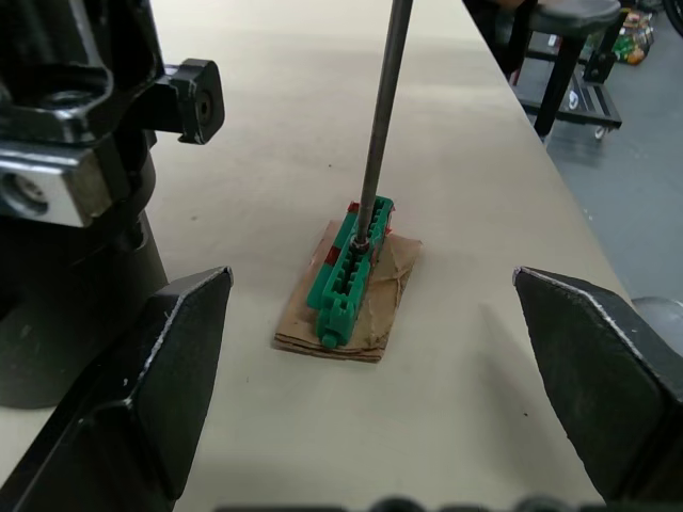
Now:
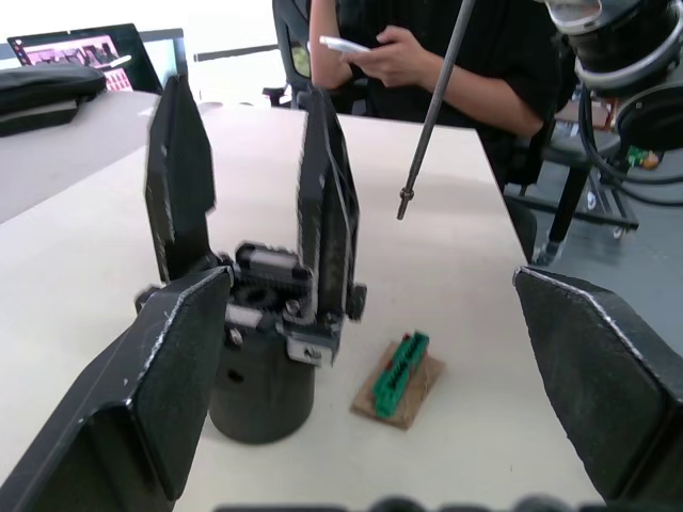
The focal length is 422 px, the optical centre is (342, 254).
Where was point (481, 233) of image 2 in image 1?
[467, 83]
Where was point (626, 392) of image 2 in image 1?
on the gripper
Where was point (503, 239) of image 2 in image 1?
[497, 88]
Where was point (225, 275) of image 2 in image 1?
on the gripper
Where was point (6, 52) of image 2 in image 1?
out of view
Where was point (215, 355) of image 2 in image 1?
on the gripper
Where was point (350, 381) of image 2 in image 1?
[263, 281]
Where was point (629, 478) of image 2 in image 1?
on the gripper
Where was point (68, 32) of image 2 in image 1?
out of view
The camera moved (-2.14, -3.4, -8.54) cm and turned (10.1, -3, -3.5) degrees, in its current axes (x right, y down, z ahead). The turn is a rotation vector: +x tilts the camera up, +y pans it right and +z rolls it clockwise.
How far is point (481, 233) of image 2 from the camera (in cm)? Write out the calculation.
Same point in image 1: (467, 83)
Lens distortion: small
Without the rotation = (467, 83) rotated by (-10.1, 3, 3.5) degrees = (492, 171)
Disparity in y = 171 − 233 = -62 px
Pixels from centre = 171 − 254 = -83 px
Depth = (focal length × move down − pixels from centre × move ahead) ÷ disparity = (422 × (-3.4) − (-83) × (-8.54)) ÷ (-62) = (-1434.8 − 708.82) ÷ (-62) = -2143.62 ÷ (-62) = 34.6 cm
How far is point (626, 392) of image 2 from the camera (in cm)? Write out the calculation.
Same point in image 1: it moves with the camera, so can't triangulate
Depth ≈ 6.4 cm
